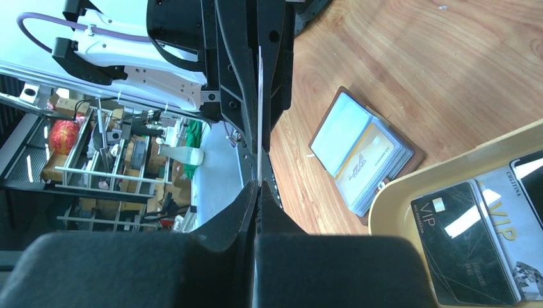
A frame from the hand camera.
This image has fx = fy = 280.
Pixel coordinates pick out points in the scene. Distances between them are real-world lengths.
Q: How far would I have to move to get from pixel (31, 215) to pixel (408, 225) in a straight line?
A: 551.4 centimetres.
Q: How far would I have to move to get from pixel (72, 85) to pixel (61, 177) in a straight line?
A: 421.3 centimetres.
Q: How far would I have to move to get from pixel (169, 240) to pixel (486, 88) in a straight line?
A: 28.0 centimetres.
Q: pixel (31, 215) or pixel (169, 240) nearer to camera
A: Pixel (169, 240).
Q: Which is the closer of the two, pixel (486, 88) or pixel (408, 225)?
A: Pixel (486, 88).
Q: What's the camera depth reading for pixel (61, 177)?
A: 405.3 centimetres.
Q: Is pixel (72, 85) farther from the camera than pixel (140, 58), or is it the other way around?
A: Pixel (72, 85).
